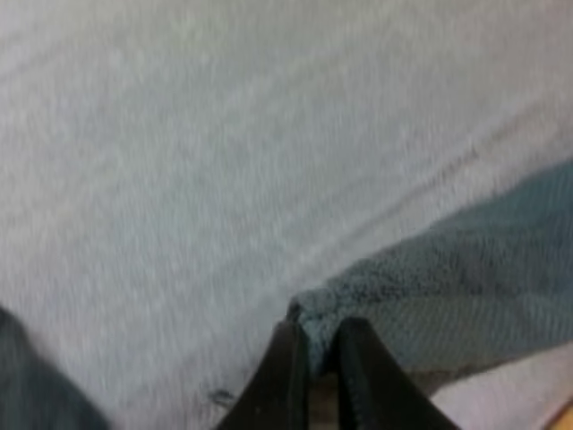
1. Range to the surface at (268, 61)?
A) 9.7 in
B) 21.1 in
B) 21.1 in
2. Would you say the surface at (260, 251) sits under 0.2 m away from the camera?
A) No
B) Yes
A) No
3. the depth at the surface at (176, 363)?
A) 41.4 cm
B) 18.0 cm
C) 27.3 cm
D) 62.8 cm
A) 41.4 cm
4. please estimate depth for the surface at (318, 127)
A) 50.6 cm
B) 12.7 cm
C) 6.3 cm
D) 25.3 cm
A) 50.6 cm
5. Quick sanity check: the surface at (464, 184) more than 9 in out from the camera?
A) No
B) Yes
B) Yes
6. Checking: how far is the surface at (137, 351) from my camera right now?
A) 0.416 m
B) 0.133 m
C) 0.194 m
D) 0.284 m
A) 0.416 m
